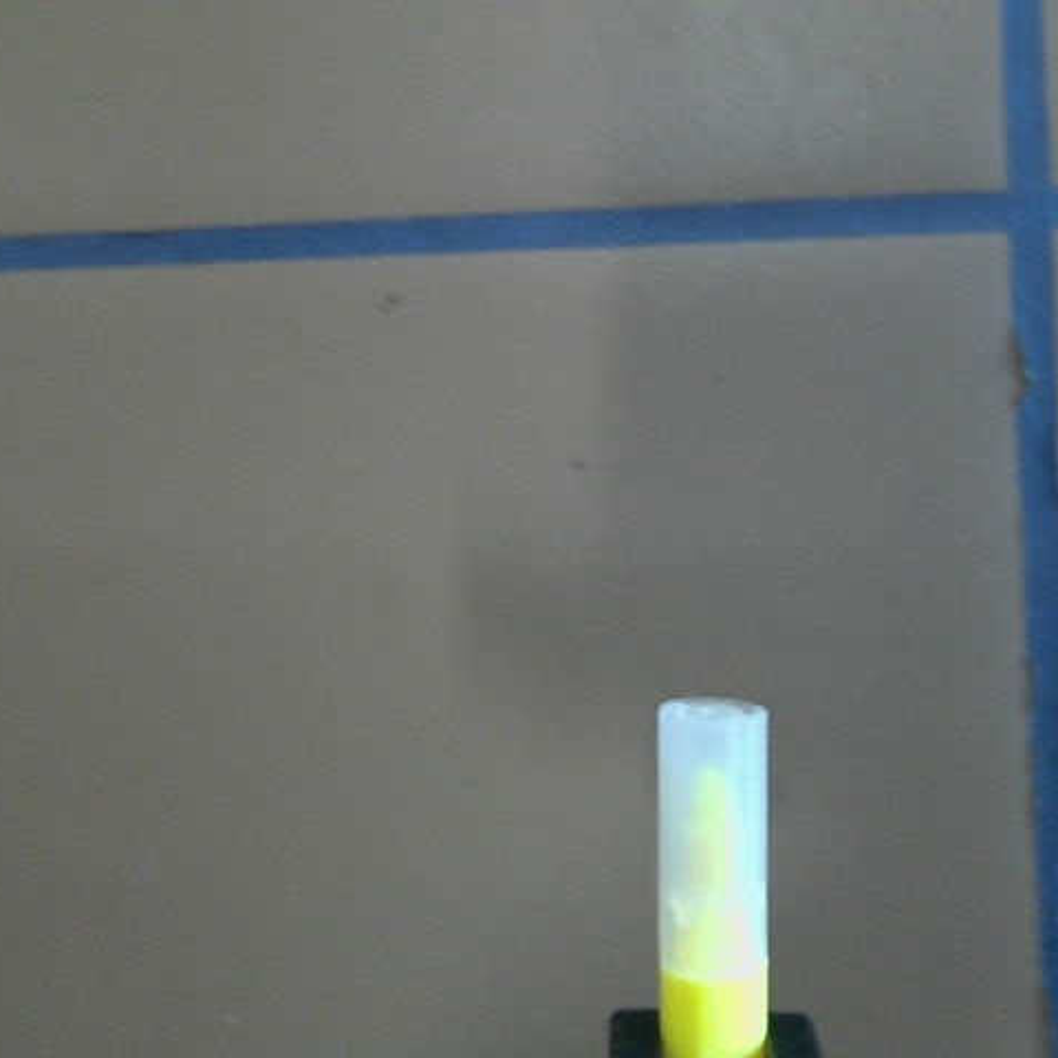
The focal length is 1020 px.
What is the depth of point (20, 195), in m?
0.282
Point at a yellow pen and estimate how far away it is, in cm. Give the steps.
Location: (710, 737)
Edges: (660, 878), (765, 878)
Size in the image = 765 - 660 = 105 px
Actual size ≈ 1.3 cm
Depth = focal length * actual size / size in the image = 1020 * 1.3 / 105 = 12.6 cm
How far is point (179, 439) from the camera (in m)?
0.268
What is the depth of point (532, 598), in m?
0.252
